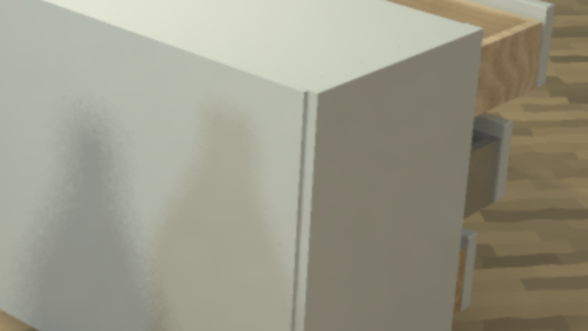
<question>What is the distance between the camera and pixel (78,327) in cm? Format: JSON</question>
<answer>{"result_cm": 107.6}</answer>
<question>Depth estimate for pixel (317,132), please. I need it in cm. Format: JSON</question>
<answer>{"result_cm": 87.4}</answer>
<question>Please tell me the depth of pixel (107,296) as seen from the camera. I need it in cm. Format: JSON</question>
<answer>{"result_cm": 104.3}</answer>
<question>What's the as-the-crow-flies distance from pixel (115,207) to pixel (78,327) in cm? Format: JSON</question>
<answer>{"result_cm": 11.7}</answer>
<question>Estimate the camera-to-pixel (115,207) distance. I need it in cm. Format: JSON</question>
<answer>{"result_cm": 100.9}</answer>
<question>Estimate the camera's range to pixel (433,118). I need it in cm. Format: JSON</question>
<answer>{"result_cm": 97.2}</answer>
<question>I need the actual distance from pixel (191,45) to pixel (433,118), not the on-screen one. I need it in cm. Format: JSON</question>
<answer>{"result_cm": 16.8}</answer>
